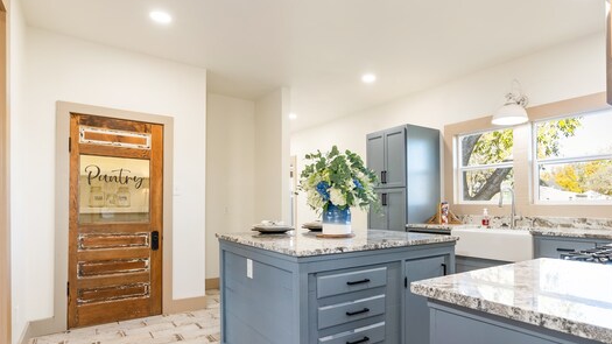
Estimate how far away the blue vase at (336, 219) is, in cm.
253.5
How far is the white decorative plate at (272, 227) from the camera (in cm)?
281.6
